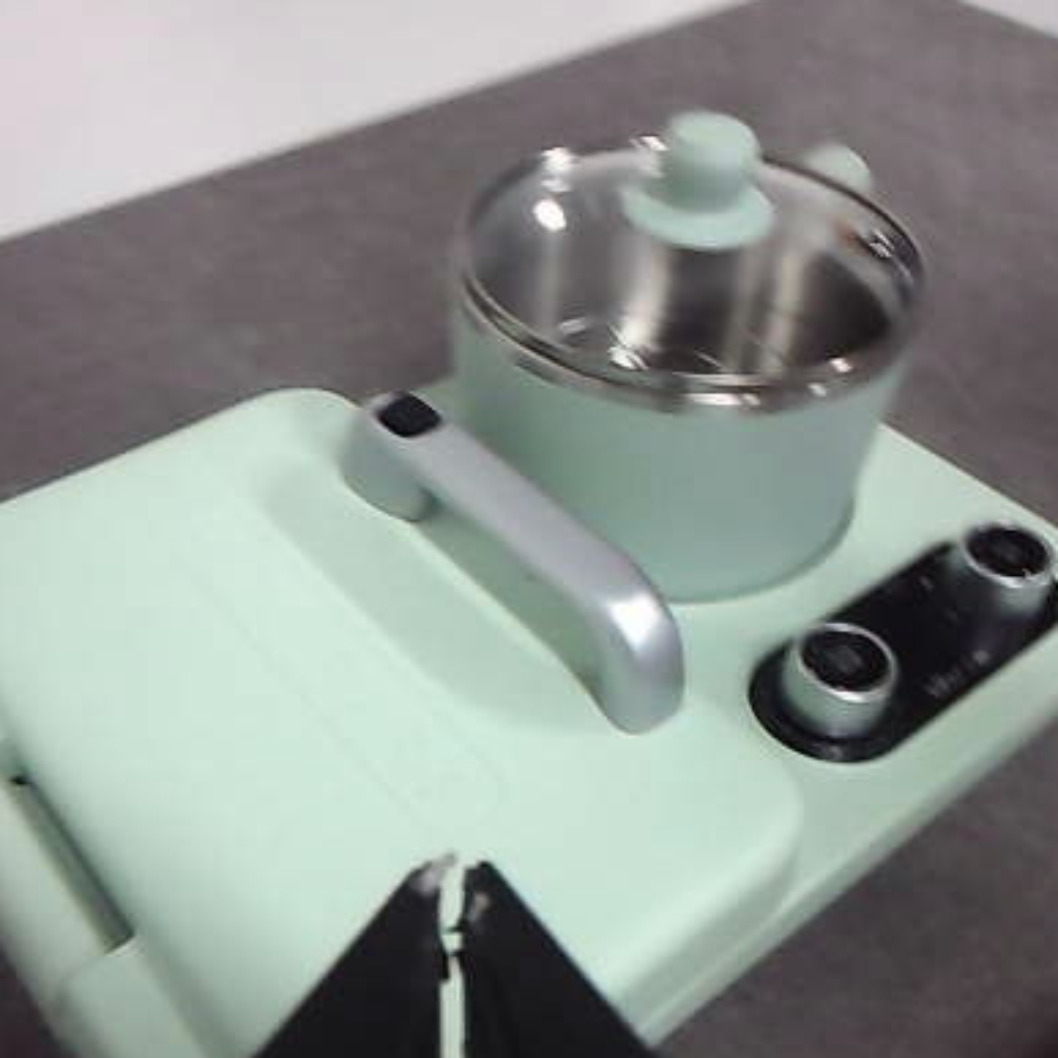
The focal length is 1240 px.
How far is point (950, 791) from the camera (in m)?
0.38
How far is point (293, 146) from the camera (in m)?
0.79
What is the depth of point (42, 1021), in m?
0.38
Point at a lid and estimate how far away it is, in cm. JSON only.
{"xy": [679, 266], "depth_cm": 41.3}
